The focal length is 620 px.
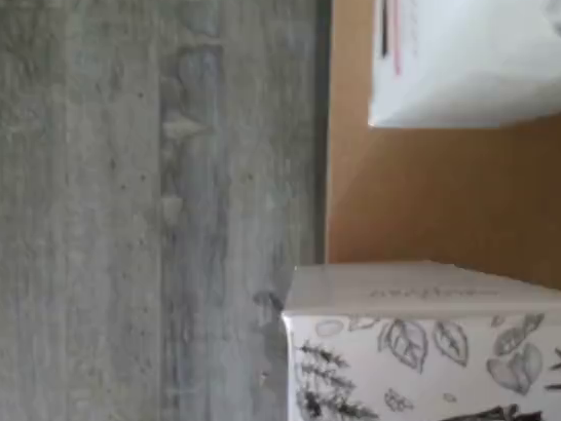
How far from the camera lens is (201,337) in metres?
0.38

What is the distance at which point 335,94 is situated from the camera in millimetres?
314

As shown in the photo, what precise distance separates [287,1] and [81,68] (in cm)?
12.8

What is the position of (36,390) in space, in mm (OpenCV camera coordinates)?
(-147, 108, 372)

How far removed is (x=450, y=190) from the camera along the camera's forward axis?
31.4 cm

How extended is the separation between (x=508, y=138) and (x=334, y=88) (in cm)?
9.0

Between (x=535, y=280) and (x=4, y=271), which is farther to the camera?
(x=4, y=271)

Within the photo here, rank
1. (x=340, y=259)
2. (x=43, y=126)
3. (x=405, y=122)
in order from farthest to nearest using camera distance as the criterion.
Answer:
(x=43, y=126) → (x=340, y=259) → (x=405, y=122)

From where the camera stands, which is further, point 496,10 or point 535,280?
point 535,280

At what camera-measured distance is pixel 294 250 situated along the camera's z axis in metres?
0.38

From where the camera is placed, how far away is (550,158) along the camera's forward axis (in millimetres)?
314

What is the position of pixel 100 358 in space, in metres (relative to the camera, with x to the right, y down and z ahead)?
(-0.109, 0.090, 0.375)

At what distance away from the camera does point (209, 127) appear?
376mm

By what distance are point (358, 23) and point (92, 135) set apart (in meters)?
0.17

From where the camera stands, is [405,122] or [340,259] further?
[340,259]

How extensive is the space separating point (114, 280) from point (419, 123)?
202 millimetres

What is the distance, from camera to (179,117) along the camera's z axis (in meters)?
0.37

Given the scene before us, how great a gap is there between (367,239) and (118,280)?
15.6 centimetres

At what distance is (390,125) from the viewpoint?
30.7 cm

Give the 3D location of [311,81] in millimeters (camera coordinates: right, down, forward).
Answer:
(19, -79, 380)

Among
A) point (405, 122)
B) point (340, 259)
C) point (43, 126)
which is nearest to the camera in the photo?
point (405, 122)

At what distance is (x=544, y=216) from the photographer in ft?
1.03

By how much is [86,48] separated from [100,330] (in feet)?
0.55
